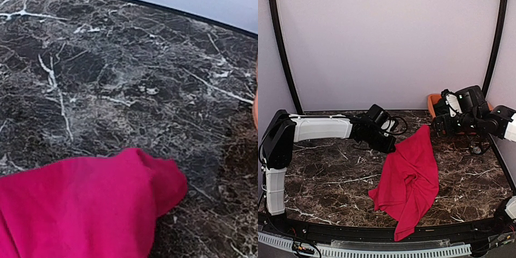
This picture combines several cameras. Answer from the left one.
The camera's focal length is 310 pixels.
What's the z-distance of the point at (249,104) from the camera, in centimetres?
Approximately 40.4 centimetres.
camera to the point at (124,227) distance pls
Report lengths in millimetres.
Approximately 264 millimetres.
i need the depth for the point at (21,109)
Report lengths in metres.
Approximately 0.424 metres.
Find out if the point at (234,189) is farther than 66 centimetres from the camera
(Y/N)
N.
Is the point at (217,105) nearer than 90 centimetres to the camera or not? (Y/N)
Y.
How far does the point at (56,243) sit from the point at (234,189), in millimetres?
Approximately 209 millimetres.
